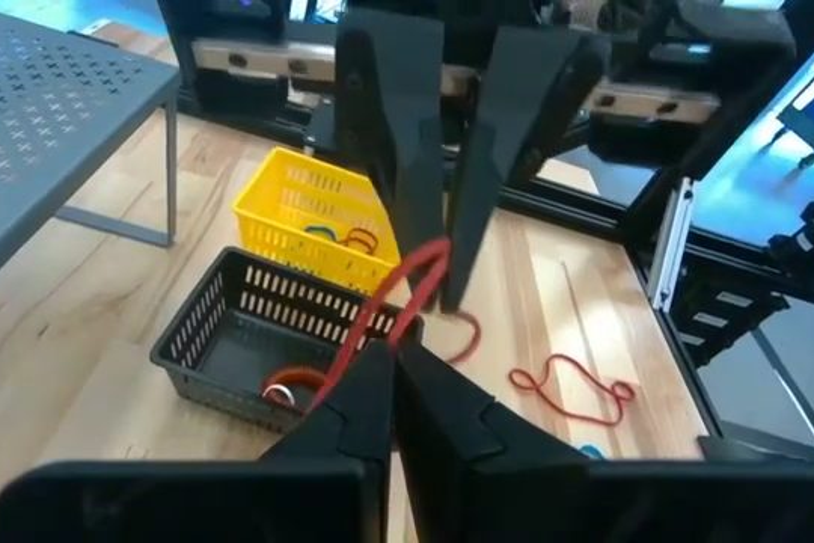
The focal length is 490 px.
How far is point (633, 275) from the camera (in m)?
0.576
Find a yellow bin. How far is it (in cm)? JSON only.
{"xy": [303, 195], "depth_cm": 48.7}
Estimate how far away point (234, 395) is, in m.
0.292
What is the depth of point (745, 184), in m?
3.074
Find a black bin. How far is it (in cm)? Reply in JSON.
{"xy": [263, 319], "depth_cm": 38.3}
